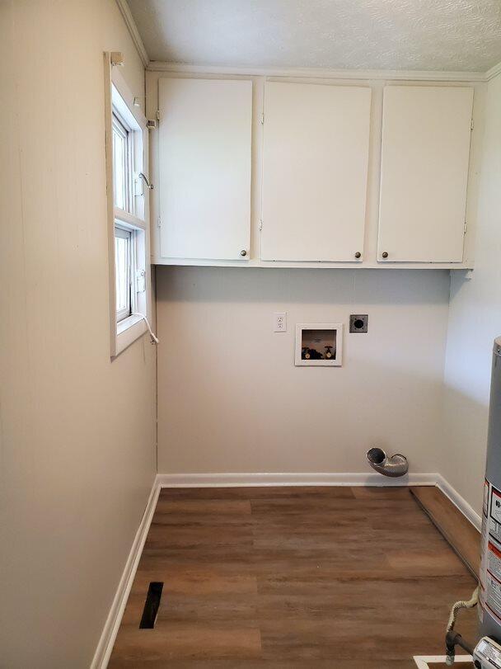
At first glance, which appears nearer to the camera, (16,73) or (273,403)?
(16,73)

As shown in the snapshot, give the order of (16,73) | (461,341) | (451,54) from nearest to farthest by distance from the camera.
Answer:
1. (16,73)
2. (451,54)
3. (461,341)

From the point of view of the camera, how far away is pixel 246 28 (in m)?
1.86

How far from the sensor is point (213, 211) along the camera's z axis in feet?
7.53

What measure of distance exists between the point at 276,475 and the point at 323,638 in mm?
1121

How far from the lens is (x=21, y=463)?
874 mm

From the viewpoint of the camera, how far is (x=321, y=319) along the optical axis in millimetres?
2609

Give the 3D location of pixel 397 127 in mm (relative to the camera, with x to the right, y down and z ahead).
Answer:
(750, -1055, 2273)

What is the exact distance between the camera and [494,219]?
219 centimetres

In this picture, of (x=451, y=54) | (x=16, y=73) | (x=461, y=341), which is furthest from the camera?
(x=461, y=341)

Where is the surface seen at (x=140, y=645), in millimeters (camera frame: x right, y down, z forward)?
(-385, 1088, 1562)

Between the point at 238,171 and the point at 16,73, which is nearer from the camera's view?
the point at 16,73

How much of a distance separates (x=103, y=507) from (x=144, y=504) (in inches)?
32.2

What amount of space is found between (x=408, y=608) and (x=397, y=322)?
1470 millimetres

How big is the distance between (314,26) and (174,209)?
1013mm

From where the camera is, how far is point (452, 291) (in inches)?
102

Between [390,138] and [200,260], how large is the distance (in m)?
1.16

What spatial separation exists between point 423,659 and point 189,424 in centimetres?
159

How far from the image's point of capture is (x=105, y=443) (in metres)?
1.49

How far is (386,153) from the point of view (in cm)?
229

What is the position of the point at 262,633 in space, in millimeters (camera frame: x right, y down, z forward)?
(44, 1092, 1627)

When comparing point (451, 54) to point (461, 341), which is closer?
point (451, 54)

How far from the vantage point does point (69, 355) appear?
1.15m
